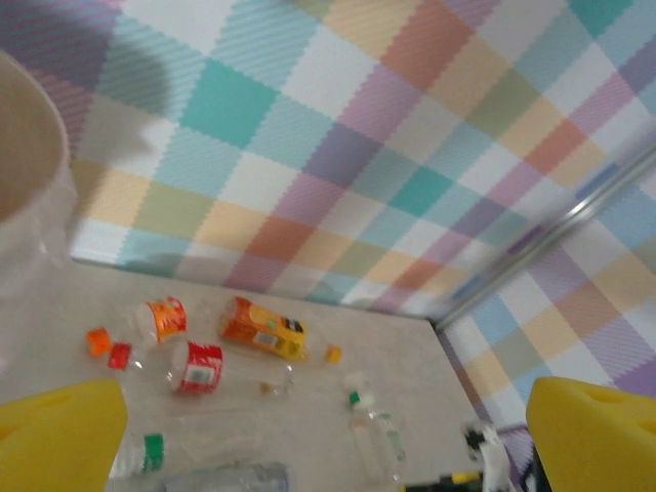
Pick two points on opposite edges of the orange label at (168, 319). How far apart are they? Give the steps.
Actual size ≈ 4.6 cm
Edges: (164, 301), (173, 334)
Size in the image = √((173 − 164)² + (334 − 301)²) = 34 px
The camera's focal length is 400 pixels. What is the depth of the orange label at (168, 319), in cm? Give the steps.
Depth = focal length × actual size / size in the image = 400 × 4.6 / 34 = 54.1 cm
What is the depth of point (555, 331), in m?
0.84
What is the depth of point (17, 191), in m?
0.34
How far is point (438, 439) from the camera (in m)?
0.74
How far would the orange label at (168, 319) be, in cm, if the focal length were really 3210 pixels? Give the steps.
Depth = focal length × actual size / size in the image = 3210 × 4.6 / 34 = 434.3 cm
